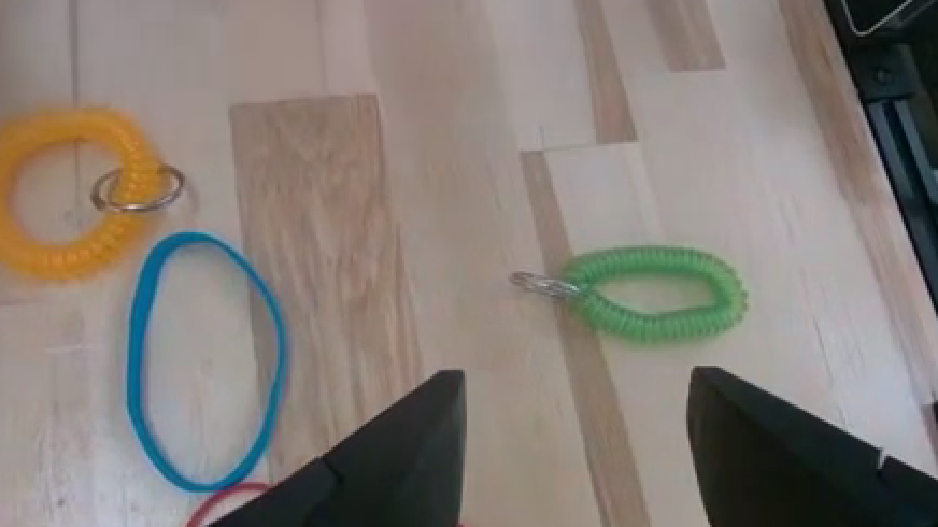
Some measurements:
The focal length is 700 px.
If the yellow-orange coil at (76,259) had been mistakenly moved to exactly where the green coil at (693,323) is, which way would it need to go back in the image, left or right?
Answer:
left
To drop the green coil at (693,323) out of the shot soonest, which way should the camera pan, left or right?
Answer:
left
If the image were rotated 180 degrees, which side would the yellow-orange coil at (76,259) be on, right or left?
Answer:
right
